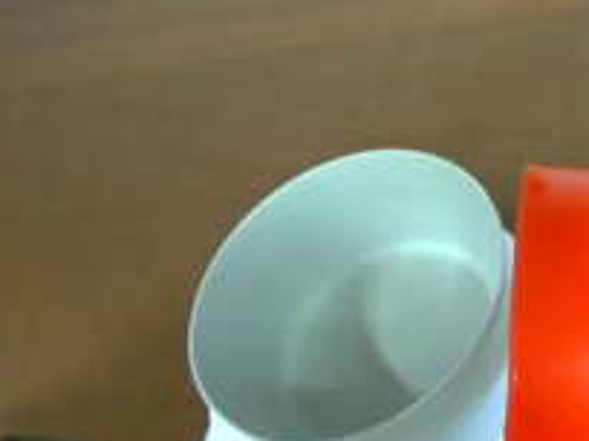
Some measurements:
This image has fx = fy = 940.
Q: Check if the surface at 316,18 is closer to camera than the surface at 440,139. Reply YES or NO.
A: NO
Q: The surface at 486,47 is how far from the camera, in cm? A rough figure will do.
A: 50 centimeters
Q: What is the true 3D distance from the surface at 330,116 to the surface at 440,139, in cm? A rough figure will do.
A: 7 centimeters
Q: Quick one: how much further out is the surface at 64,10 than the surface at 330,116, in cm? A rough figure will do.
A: 20 centimeters
